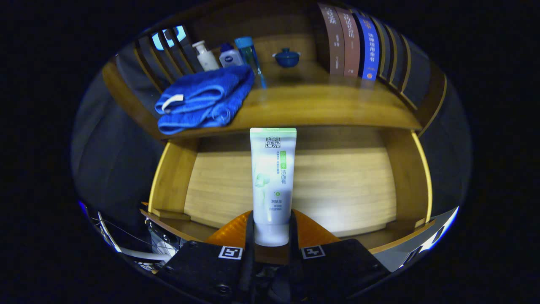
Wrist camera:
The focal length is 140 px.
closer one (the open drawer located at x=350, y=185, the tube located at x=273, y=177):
The tube
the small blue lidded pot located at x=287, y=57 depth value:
24.2 cm
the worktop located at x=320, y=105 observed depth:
18.9 cm
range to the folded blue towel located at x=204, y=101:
18.3 cm
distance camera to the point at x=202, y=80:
20.3 cm
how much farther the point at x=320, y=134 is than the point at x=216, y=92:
11.6 cm
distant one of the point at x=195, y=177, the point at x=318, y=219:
The point at x=195, y=177
